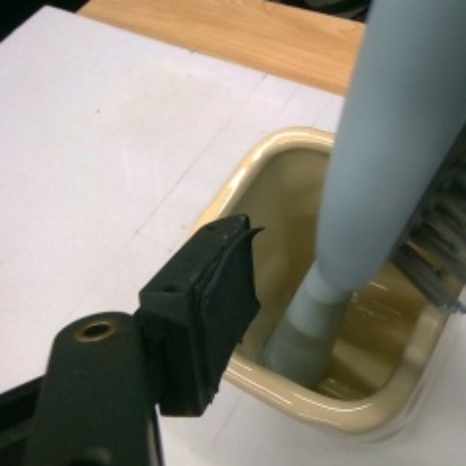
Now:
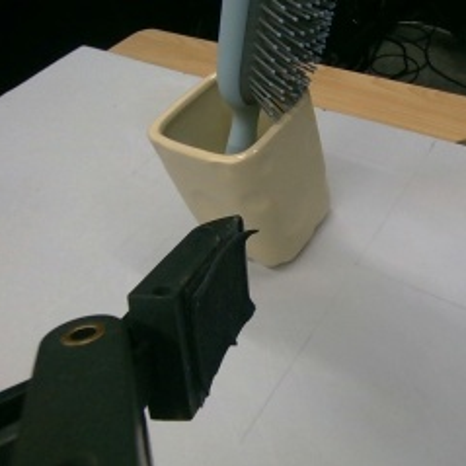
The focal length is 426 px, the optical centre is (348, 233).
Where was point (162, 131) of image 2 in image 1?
hidden
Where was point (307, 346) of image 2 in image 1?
out of view
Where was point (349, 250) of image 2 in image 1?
out of view
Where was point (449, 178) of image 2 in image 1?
out of view
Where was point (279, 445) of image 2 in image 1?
out of view
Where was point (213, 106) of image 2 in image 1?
[268, 196]
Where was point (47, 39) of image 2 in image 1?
out of view
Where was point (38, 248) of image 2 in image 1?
[9, 374]
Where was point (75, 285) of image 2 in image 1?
hidden
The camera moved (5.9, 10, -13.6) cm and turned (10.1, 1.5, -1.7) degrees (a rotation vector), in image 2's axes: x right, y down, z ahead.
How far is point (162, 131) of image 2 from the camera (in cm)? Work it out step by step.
Same point in image 1: hidden, so can't triangulate
Depth by eye ≈ 25.5 cm
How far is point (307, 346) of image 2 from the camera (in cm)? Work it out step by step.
Same point in image 1: out of view, so can't triangulate
Depth by eye ≈ 27.1 cm
